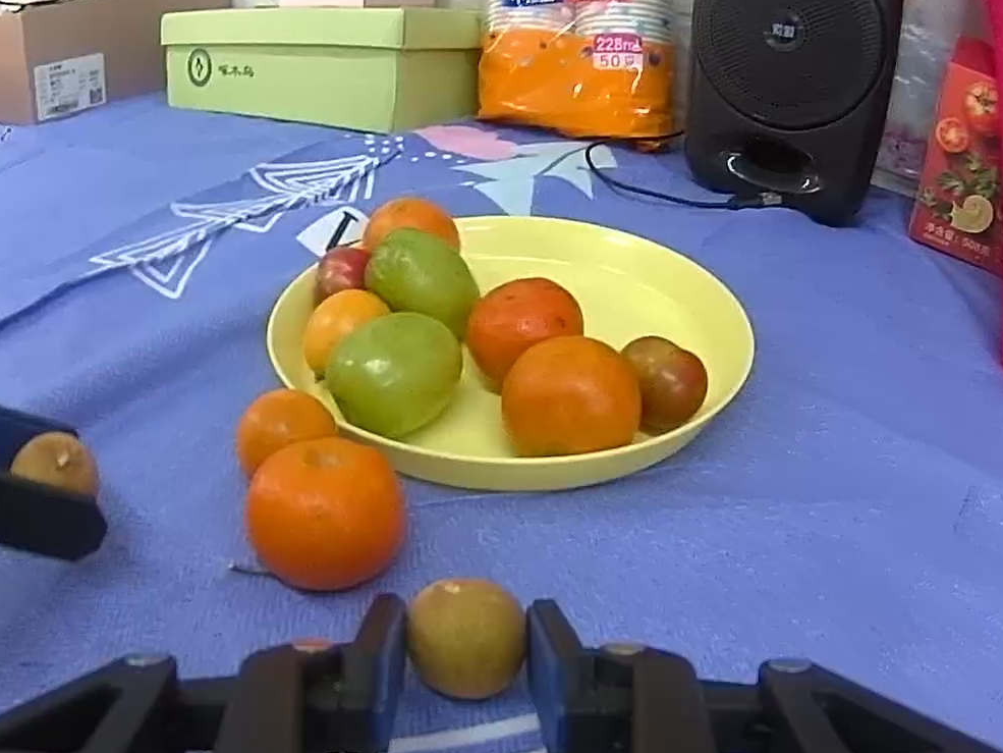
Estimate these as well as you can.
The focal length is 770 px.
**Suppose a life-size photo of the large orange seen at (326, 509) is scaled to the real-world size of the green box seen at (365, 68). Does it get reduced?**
No

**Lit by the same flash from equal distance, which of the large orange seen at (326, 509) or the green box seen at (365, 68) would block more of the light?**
The green box

